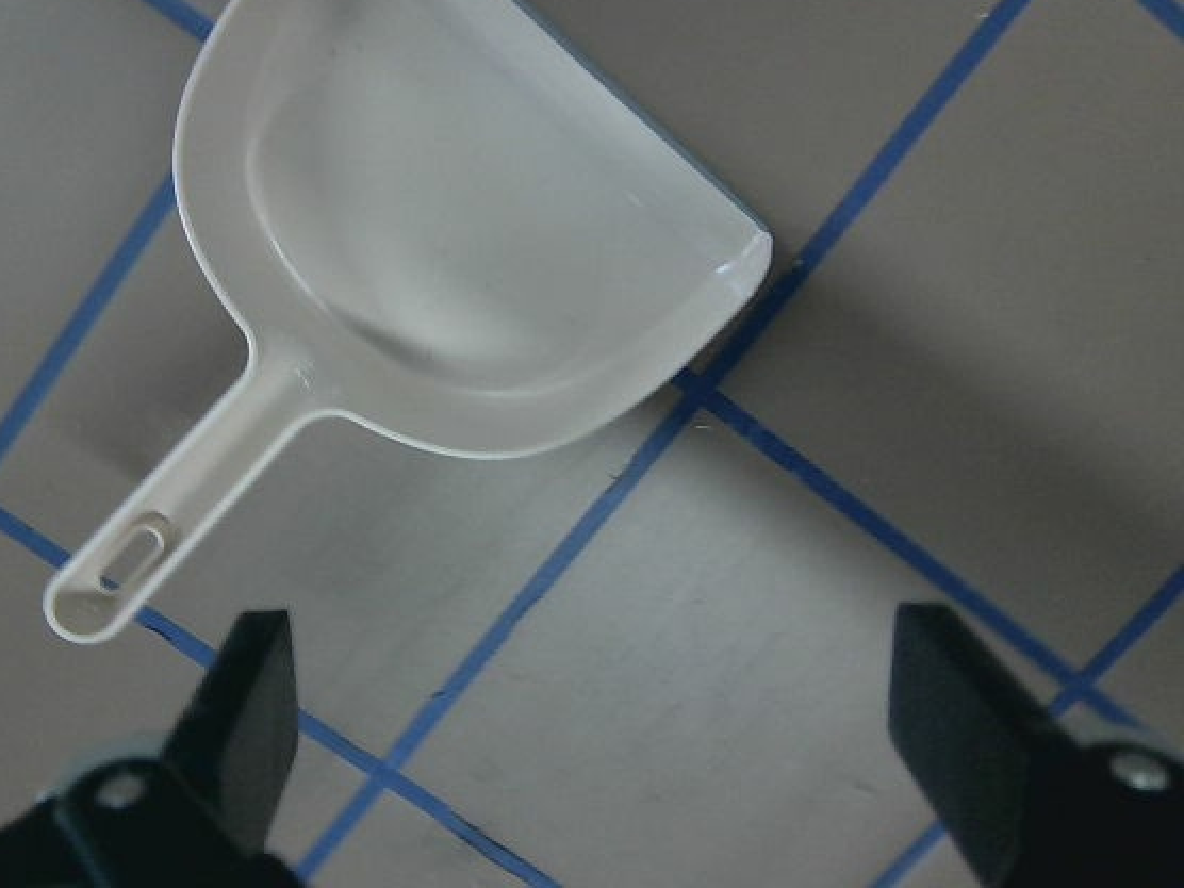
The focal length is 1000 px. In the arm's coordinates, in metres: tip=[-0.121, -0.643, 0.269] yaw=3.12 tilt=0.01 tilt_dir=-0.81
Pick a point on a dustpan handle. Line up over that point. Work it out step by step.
Dustpan handle: pixel (111, 578)
Spot straight below the gripper: (565, 334)
Gap right in the image ≈ -0.184 m
Gap up in the image ≈ -0.088 m
Image right, in the arm's axes = (cos(yaw), sin(yaw)) = (cos(3.12), sin(3.12)) = (-1.000, 0.022)
Image up, in the arm's axes = (-sin(yaw), cos(yaw)) = (-0.022, -1.000)
Move = gap right · image right + gap up · image up = -0.184 · (-1.000, 0.022) + (-0.088) · (-0.022, -1.000) = (0.186, 0.084) m
New position = tip + move = (-0.121, -0.643) + (0.186, 0.084) = (0.065, -0.559) m
Distance to move = √(0.186² + 0.084²) = 0.204 m
Lined up before moving (within 0.02 m)? 0.204 ≥ 0.02, so no
